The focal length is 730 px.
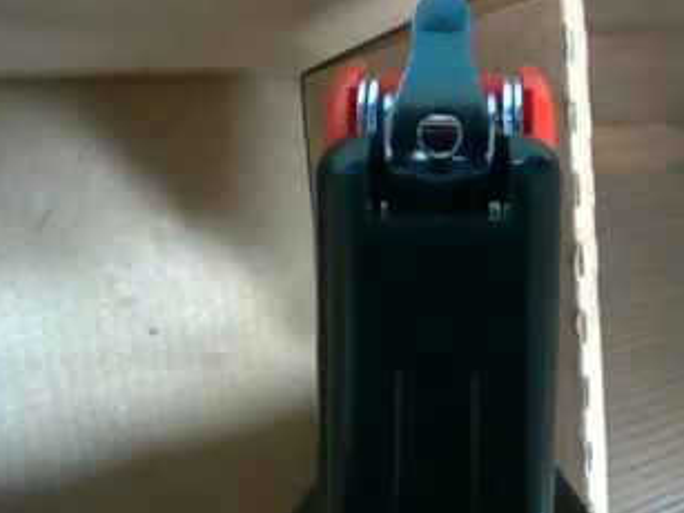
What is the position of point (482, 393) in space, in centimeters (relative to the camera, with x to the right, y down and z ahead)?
(1.3, 1.2, 6.5)

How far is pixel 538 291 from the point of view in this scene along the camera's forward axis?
64 millimetres

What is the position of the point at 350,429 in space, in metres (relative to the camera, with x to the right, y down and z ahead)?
(0.001, 0.016, 0.066)

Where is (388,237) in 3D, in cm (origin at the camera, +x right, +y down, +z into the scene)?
(0.4, -0.2, 6.6)

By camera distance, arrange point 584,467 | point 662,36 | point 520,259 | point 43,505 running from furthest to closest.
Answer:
point 662,36, point 43,505, point 584,467, point 520,259

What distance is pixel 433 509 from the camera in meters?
0.07

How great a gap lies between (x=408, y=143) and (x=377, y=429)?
0.087 feet

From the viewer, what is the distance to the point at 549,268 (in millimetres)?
65

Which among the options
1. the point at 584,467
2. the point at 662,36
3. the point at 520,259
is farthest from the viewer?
the point at 662,36

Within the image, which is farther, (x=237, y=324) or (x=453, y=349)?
(x=237, y=324)

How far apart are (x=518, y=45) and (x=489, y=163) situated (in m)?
0.05

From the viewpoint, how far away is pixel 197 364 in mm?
192

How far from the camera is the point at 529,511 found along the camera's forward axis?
0.212 feet

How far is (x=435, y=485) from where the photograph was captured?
0.07 metres

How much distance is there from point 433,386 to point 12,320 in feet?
0.45

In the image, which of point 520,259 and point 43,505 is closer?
point 520,259

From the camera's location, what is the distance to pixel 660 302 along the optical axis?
246mm

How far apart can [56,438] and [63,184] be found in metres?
0.06

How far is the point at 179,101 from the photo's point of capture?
0.607 ft

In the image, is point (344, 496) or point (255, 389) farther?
point (255, 389)

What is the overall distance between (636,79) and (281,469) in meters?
0.17

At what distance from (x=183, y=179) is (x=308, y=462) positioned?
0.09 meters

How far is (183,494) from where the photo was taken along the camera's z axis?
0.19m
